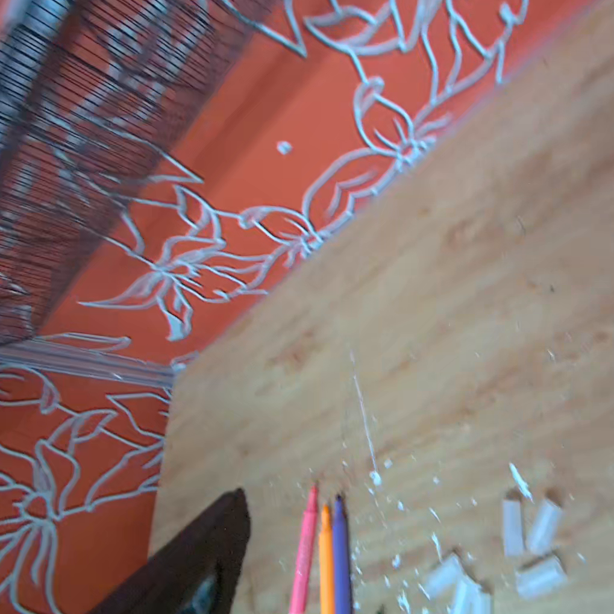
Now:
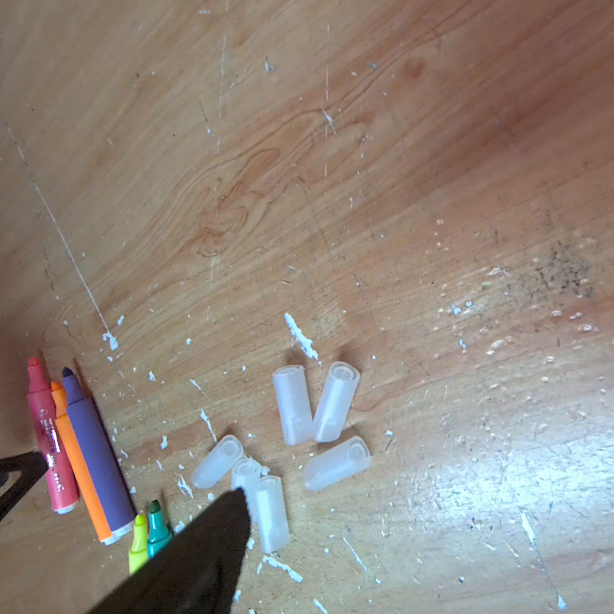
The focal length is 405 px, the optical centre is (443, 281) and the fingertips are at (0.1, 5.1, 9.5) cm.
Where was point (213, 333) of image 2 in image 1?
[455, 475]
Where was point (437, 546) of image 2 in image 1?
out of view
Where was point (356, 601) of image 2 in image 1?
out of view
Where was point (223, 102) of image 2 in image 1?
[488, 342]
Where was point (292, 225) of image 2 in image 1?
[522, 409]
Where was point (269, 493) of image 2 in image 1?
[481, 606]
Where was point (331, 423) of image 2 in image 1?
[542, 542]
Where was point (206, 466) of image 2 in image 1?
[436, 575]
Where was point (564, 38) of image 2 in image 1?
out of view
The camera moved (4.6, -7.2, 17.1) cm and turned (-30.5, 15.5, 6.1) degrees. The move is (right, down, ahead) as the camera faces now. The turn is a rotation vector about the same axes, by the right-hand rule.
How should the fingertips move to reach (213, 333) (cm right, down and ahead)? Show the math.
Same point in image 1: (455, 475)
Lens distortion: small
Without the rotation = (455, 475) rotated by (30.5, -15.5, -6.1) degrees = (353, 251)
Disparity in x = 353 − 213 = 140 px
Pixels from centre = 353 − 443 = -90 px
Depth = (focal length × move right − pixels from centre × move ahead) ÷ disparity = (405 × 4.6 − (-90) × 17.1) ÷ 140 = (1863 − (-1539)) ÷ 140 = 3402 ÷ 140 = 24.3 cm
Right of the camera ≈ -13.8 cm
Down from the camera ≈ 2.9 cm
Offset = (right, down, depth) − fingertips = (-13.8, 2.9, 24.3) − (0.1, 5.1, 9.5) = (-13.9, -2.2, 14.8) cm
If I closed now, would that point be between the fingertips? no
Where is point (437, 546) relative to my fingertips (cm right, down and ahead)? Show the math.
Same point in image 1: out of view, so can't triangulate
Estimated depth ≈ 20.3 cm
Right of the camera ≈ -0.3 cm
Down from the camera ≈ 12.4 cm
Offset = (right, down, depth) − fingertips = (-0.3, 12.4, 20.3) − (0.1, 5.1, 9.5) = (-0.4, 7.3, 10.8) cm
If I closed now, would that point be between the fingertips? no
